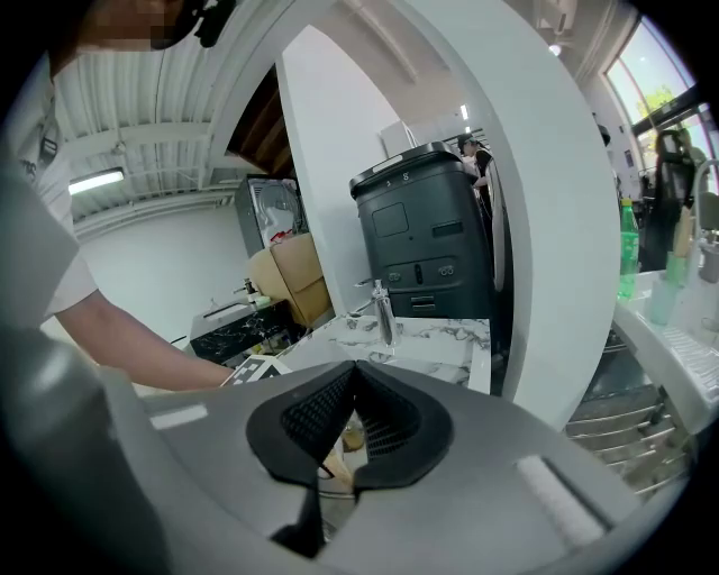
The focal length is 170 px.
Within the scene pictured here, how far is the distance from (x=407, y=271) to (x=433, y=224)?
22.2 cm

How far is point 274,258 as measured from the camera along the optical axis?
756 mm

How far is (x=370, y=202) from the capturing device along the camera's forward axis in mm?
726

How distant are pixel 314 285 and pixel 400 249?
494 mm

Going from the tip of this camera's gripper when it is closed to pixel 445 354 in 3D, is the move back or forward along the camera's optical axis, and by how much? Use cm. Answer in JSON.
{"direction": "forward", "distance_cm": 20.9}

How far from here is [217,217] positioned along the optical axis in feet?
8.280

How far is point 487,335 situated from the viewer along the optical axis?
27.0cm

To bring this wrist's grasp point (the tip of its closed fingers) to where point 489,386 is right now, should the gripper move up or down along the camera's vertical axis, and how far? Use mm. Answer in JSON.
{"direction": "down", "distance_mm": 89}

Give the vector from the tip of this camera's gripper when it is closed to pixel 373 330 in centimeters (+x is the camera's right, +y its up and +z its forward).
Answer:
(5.2, -9.4, 37.9)

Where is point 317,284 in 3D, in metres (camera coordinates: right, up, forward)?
(-0.226, -0.022, 0.924)

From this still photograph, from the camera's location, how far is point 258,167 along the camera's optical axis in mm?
1907

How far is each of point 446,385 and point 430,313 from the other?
0.693 metres

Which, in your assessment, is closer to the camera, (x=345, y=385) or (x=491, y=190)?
(x=345, y=385)

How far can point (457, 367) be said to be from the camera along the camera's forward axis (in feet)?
0.905

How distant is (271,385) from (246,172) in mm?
3286

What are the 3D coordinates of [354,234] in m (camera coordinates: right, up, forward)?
(-0.022, 0.282, 1.006)

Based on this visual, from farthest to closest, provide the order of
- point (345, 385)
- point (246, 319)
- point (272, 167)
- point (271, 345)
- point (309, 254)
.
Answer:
point (272, 167), point (271, 345), point (309, 254), point (246, 319), point (345, 385)

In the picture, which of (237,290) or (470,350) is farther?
(237,290)

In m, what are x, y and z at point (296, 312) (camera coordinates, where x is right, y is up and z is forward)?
(-0.337, -0.175, 0.882)

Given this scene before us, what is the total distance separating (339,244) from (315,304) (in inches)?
14.35

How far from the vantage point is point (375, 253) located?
0.790 m

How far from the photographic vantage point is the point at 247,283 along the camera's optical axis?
1.081 metres

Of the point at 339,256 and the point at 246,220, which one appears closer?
the point at 339,256

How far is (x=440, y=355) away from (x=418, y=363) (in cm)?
5.0

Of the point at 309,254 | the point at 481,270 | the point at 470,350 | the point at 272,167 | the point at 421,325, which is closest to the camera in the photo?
the point at 470,350

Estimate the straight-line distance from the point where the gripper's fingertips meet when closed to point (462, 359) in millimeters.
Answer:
293

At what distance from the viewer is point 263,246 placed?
1.440 m
